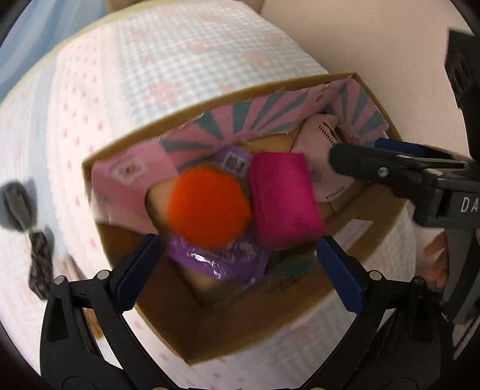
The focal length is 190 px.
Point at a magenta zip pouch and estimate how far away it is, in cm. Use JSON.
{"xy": [283, 198], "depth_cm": 16.8}
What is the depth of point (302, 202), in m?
0.168
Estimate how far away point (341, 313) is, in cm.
16.3
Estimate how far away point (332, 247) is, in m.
0.089
